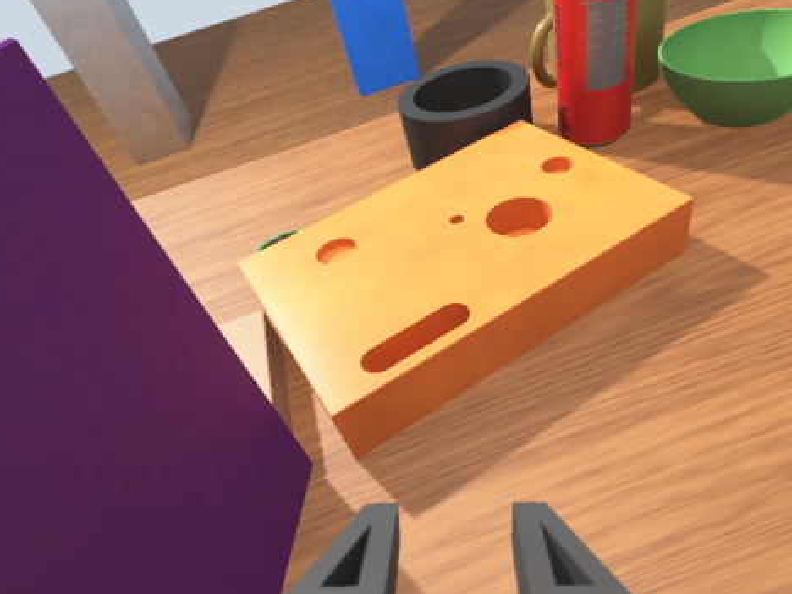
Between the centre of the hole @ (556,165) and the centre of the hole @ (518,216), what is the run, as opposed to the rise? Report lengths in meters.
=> approximately 0.05 m
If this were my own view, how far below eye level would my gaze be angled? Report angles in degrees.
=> approximately 39 deg
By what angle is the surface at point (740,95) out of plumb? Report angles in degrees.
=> approximately 20 deg
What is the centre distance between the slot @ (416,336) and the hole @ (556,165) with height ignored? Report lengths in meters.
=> approximately 0.16 m
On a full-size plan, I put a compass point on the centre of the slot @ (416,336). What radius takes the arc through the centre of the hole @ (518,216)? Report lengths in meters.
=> approximately 0.10 m
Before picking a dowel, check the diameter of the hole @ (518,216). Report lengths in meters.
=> approximately 0.04 m
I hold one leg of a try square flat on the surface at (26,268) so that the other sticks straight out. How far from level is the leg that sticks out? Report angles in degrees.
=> approximately 0 deg
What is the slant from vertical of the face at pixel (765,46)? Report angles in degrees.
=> approximately 33 deg
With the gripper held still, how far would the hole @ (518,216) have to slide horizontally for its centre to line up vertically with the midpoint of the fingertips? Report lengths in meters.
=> approximately 0.23 m
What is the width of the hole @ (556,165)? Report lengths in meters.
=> approximately 0.02 m
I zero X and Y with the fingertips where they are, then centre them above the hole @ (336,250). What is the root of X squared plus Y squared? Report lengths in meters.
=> approximately 0.24 m
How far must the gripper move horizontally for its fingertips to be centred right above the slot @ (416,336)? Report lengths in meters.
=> approximately 0.15 m
